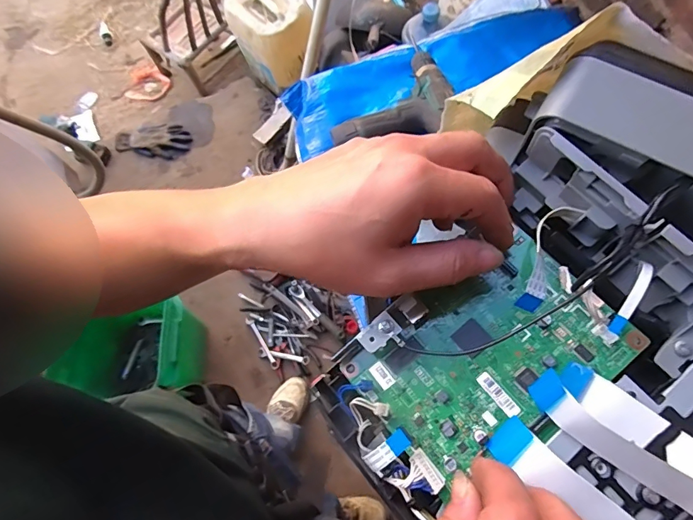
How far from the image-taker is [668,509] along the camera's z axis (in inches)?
7.86

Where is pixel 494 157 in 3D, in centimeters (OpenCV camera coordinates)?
(8.1, -5.5, 23.2)

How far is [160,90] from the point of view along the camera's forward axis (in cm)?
190.5

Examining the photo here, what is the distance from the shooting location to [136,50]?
2.05 metres

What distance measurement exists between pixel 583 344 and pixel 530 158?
0.11 meters

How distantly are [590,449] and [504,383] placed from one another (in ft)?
0.16

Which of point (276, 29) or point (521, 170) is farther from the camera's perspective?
point (276, 29)

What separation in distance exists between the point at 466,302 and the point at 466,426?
0.225 feet

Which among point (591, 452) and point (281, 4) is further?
point (281, 4)

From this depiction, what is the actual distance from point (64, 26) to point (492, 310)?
103.68 inches

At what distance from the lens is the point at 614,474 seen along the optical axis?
0.681 feet

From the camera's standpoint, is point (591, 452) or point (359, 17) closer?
point (591, 452)

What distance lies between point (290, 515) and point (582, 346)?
1.123ft

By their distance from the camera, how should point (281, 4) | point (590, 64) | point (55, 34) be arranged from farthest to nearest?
point (55, 34) > point (281, 4) > point (590, 64)

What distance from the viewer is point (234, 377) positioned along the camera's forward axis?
1.39 m

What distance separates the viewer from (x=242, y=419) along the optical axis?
1.826 ft

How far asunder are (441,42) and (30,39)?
92.10 inches

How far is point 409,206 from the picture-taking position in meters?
0.20

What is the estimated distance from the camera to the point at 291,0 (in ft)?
4.40

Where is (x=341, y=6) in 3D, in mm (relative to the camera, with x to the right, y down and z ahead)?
(-16, -915, 1564)

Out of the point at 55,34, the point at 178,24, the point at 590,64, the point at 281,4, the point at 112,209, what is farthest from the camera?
the point at 55,34

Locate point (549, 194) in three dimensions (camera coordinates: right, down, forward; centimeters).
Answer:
(12.2, -3.9, 25.5)

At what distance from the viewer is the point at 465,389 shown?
0.770ft
